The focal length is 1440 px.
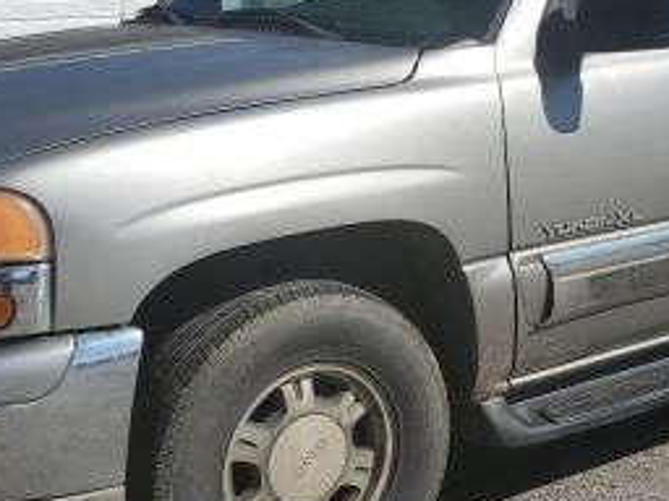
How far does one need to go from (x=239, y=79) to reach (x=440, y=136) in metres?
0.50

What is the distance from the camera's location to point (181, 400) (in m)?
3.09

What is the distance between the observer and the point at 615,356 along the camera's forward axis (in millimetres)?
3952

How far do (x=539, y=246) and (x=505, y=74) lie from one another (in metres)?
0.45

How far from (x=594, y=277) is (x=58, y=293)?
4.85 feet

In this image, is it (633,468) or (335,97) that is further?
(633,468)

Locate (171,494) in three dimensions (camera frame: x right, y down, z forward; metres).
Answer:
(-0.35, 0.52, 3.12)

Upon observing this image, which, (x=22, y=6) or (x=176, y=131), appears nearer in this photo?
(x=176, y=131)

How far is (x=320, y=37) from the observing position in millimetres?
3813

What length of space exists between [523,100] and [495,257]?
15.8 inches

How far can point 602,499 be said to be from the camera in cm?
413

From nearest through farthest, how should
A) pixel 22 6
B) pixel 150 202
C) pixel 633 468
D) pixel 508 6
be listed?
pixel 150 202, pixel 508 6, pixel 633 468, pixel 22 6

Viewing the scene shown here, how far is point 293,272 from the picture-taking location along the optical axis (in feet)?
11.2

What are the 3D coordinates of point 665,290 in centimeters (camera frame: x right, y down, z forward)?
(92, 11, 395)

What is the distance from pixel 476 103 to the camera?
3508 millimetres

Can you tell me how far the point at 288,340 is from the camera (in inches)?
127

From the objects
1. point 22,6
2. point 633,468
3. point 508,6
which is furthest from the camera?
point 22,6

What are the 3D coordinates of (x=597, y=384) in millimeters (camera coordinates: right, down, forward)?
(719, 369, 3899)

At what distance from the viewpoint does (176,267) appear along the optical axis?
3.05 meters

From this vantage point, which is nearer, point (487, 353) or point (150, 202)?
point (150, 202)

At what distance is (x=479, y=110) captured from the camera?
11.5ft

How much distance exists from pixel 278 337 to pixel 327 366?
7.6 inches

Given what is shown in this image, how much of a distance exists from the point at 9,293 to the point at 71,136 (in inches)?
14.1
